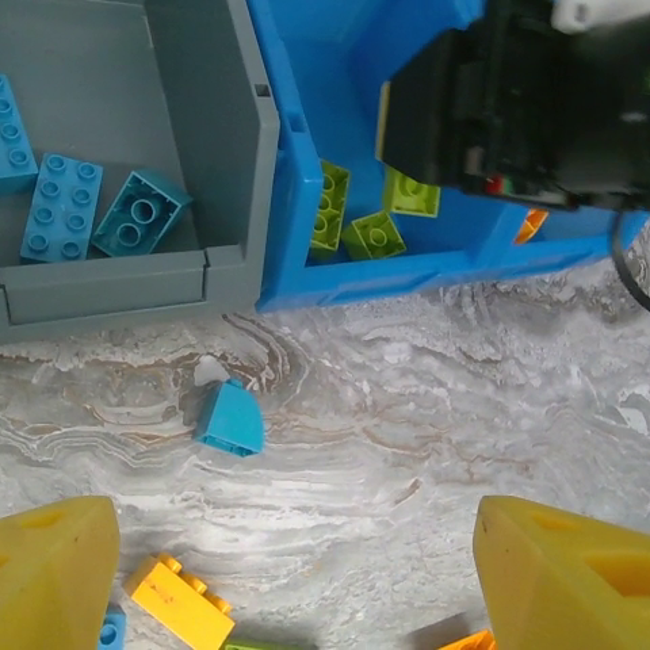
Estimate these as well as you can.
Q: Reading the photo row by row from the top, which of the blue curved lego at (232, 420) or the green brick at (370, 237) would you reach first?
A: The green brick
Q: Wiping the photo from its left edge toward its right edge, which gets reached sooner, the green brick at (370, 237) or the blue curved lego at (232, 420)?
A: The blue curved lego
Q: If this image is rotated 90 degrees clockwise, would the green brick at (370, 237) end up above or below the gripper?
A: Below
